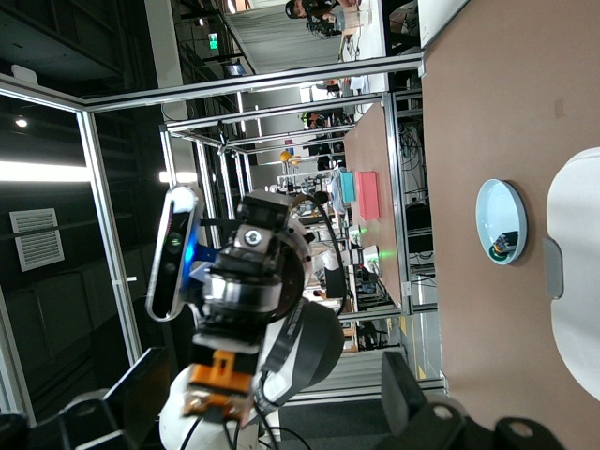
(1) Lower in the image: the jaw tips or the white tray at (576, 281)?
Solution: The jaw tips
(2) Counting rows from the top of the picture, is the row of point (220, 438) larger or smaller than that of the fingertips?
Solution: Larger
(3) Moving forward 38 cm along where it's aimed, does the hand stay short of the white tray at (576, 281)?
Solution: No
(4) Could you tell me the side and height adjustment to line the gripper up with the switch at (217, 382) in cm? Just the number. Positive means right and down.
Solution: -6.5, 10.1
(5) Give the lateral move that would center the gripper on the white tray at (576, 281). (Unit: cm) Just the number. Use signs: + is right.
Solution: 28.1
